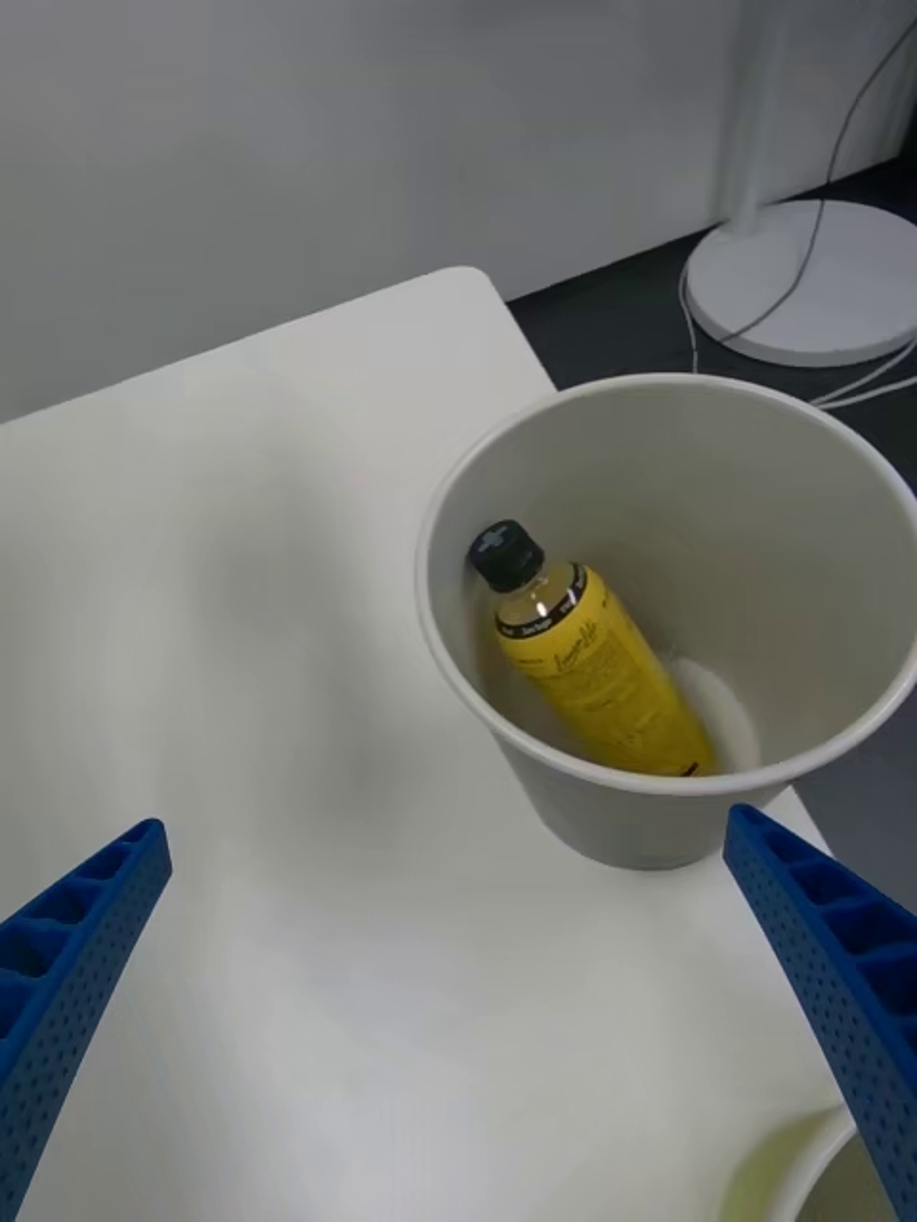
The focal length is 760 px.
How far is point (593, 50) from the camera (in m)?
1.53
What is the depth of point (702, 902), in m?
0.45
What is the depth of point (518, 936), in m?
0.46
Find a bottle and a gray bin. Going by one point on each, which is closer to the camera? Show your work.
Bottle: at (595, 669), depth ≈ 38.2 cm
Gray bin: at (633, 812), depth ≈ 29.7 cm
Compare the depths: 29.7 < 38.2
Closer: gray bin
